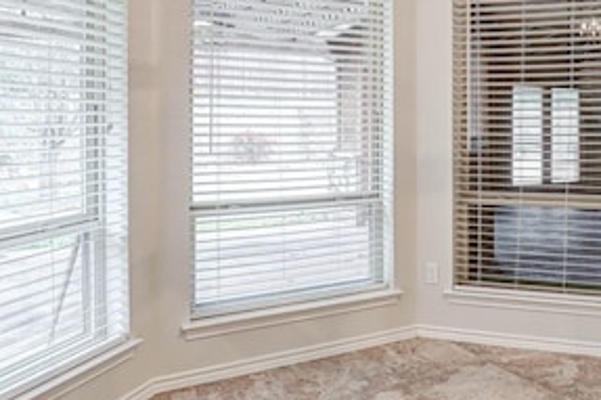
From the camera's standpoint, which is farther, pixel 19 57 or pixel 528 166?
pixel 528 166

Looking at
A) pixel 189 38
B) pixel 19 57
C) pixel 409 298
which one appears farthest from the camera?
pixel 409 298

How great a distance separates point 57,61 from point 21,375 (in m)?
1.26

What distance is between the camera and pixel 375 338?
3.98 m

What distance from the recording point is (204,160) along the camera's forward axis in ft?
11.5

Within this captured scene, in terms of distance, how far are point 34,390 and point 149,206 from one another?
36.1 inches

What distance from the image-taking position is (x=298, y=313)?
3783 millimetres

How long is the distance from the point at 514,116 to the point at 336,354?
1770 millimetres

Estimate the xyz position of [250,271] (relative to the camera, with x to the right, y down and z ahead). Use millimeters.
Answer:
(-247, 373, 3666)

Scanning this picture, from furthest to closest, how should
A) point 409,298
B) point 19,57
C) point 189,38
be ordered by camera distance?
point 409,298, point 189,38, point 19,57

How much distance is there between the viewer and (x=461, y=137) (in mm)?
3835

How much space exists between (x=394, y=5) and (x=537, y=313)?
80.9 inches

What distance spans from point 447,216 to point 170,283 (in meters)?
1.63

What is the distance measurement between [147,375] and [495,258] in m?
2.04

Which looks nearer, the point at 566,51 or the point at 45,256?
the point at 45,256

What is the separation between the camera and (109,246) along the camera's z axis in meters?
3.24

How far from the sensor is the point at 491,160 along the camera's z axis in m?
3.82

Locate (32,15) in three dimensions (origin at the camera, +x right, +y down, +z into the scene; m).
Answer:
(-1.05, -0.75, 2.71)

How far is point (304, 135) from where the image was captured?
368 centimetres

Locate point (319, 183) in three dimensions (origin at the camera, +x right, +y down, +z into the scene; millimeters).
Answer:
(127, -106, 3762)

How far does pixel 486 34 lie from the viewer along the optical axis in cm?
369

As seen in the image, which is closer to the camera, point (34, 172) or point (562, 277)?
point (34, 172)

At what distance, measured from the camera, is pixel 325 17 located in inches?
142
